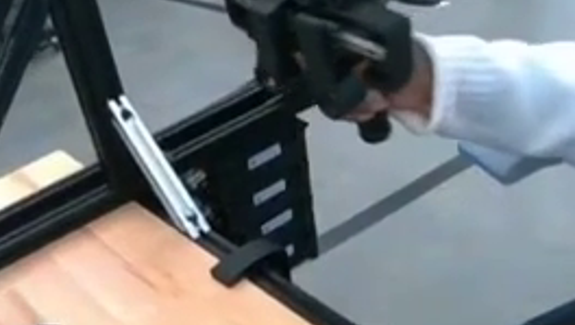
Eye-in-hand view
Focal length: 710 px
Of the surface at column 569, row 203 and the surface at column 430, row 153, the more distant from the viewpoint is the surface at column 430, row 153.
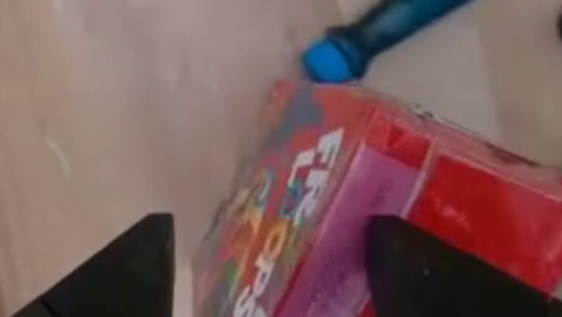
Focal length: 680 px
Of the surface at column 17, row 273 and the surface at column 521, row 303, the more distant from the viewpoint is the surface at column 17, row 273.
